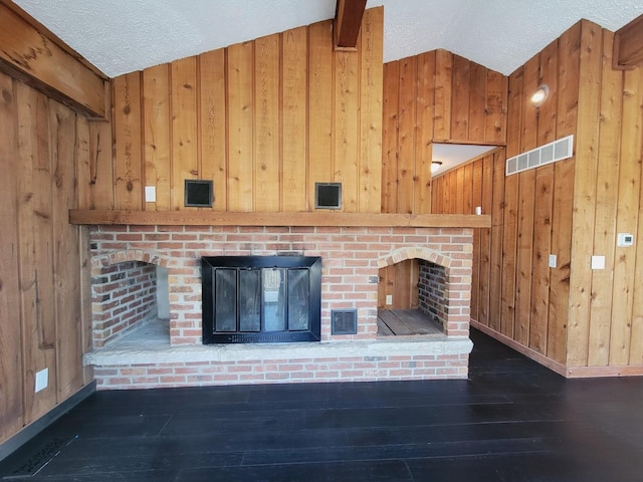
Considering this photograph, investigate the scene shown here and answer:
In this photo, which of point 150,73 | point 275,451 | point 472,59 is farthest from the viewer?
point 472,59

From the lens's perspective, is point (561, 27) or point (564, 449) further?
point (561, 27)

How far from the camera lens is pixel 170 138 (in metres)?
2.09

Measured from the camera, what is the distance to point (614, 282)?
7.77 feet

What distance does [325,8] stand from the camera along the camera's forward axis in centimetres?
202

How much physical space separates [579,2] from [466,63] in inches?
37.7

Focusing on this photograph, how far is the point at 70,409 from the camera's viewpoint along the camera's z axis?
187 cm

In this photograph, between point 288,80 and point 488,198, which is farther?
point 488,198

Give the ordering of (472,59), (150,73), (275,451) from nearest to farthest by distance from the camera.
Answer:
(275,451)
(150,73)
(472,59)

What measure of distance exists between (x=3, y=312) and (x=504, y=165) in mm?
4323

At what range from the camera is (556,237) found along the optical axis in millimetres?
2484

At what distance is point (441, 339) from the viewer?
228 cm

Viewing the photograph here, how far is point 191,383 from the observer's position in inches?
84.8

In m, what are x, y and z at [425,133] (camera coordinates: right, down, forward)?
(1.12, -1.16, 2.95)

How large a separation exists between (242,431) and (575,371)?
2.76m

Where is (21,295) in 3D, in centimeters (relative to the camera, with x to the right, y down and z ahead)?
(-174, 32, 159)

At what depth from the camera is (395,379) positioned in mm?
2277

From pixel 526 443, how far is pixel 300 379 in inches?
59.3

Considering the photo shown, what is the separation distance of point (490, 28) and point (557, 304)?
2573 mm

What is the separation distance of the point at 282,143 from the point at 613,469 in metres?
2.78

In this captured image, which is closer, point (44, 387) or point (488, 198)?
point (44, 387)

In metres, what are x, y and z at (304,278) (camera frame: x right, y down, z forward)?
(-0.13, 0.30, 2.20)

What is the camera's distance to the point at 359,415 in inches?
72.5
